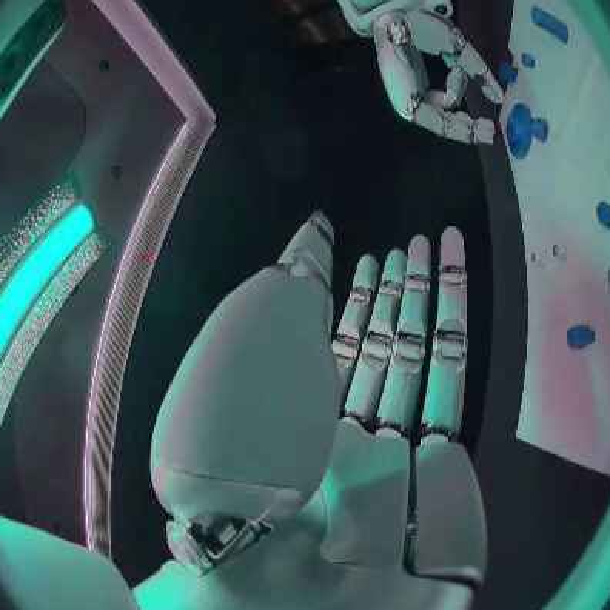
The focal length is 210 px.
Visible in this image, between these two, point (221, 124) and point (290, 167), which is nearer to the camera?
point (290, 167)

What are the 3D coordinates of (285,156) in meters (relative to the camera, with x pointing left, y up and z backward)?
(0.095, 0.601, -0.947)

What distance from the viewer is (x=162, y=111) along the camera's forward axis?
0.99m

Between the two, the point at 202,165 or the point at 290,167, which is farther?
the point at 202,165

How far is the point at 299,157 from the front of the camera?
907 mm

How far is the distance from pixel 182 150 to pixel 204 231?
662 mm

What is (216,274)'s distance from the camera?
36.92 inches

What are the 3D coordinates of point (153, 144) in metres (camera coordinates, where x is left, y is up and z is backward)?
(1.029, 0.870, -1.017)

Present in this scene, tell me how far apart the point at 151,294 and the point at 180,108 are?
1.09 meters

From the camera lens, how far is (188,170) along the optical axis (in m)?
1.26

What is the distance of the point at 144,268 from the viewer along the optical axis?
116.4 cm

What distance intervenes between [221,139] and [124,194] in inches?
29.73

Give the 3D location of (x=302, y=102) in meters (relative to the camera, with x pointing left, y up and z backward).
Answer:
(0.007, 0.943, -0.991)

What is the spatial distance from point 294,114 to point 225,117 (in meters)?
0.74

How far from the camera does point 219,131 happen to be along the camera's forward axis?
1.31 meters

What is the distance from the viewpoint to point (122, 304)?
107.6 centimetres

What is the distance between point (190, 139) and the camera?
47.51 inches

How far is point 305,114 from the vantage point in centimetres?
97.1

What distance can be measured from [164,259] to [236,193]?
0.63 m

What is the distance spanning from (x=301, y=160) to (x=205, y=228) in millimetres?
600
